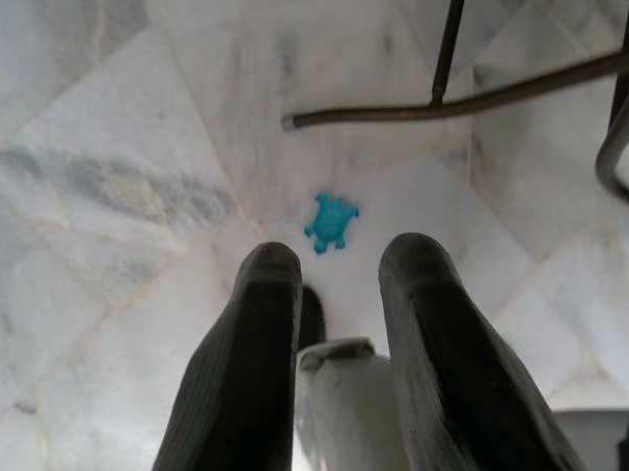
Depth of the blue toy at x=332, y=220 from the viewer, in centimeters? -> 64.9 cm
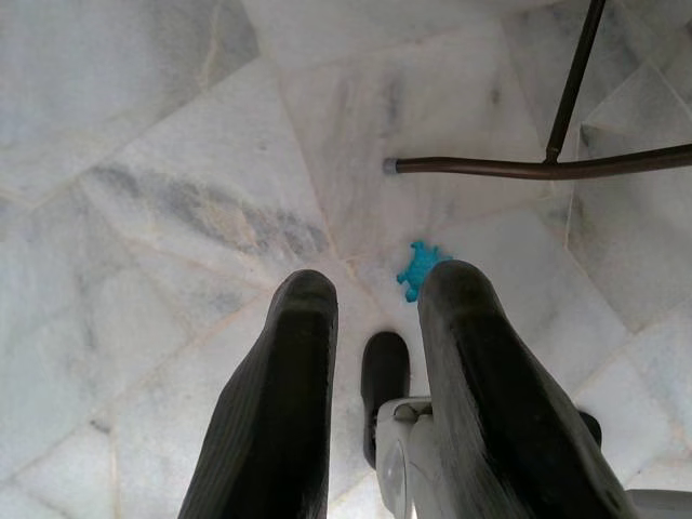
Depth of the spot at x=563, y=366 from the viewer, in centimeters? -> 66.0 cm
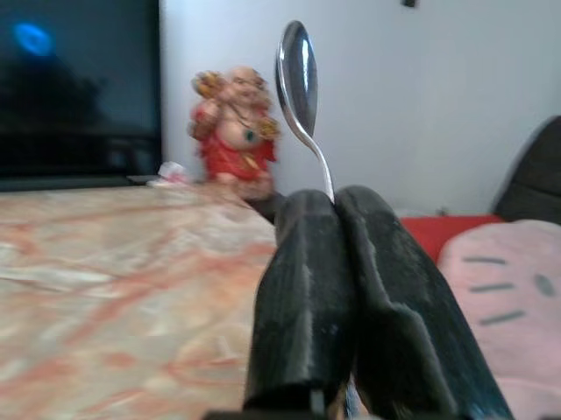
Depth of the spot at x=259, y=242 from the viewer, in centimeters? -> 57.8 cm
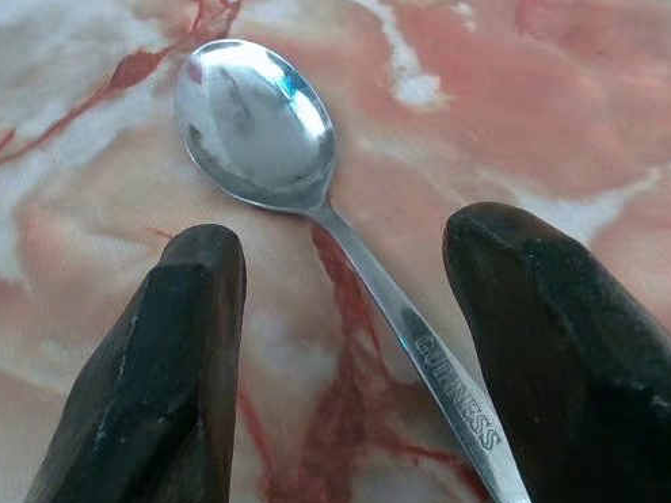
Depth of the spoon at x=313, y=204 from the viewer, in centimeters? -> 15.1 cm
